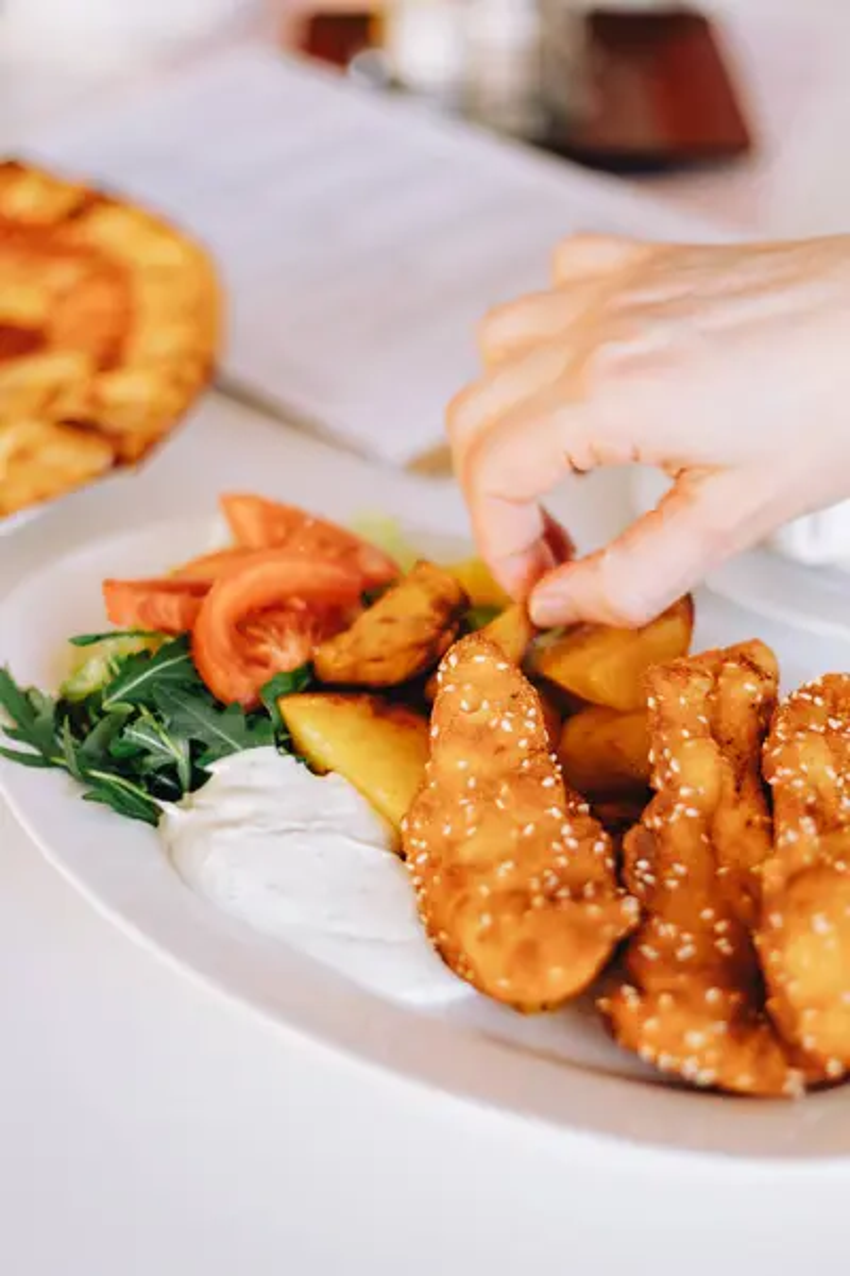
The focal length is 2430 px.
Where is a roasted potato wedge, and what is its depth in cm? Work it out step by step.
Location: (615, 658)
Opposite edges: (547, 679), (691, 632)
Apparent size = √((691 - 547)² + (679 - 632)²) = 151 px
True size ≈ 4.2 cm
Distance from the camera = focal length · true size / apparent size = 2430 · 4.2 / 151 = 67.6 cm
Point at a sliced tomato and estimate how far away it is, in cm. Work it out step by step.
Location: (304, 536)
Opposite edges: (222, 505), (398, 573)
Apparent size = √((398 - 222)² + (573 - 505)²) = 189 px
True size ≈ 5.6 cm
Distance from the camera = focal length · true size / apparent size = 2430 · 5.6 / 189 = 72.0 cm
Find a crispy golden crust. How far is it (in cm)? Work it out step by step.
Location: (704, 881)
Opposite edges: (704, 1085), (708, 656)
Apparent size = √((708 - 704)² + (1085 - 656)²) = 429 px
True size ≈ 10.4 cm
Distance from the camera = focal length · true size / apparent size = 2430 · 10.4 / 429 = 58.9 cm
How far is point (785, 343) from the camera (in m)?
0.661
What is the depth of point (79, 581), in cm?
71.8
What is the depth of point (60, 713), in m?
0.662
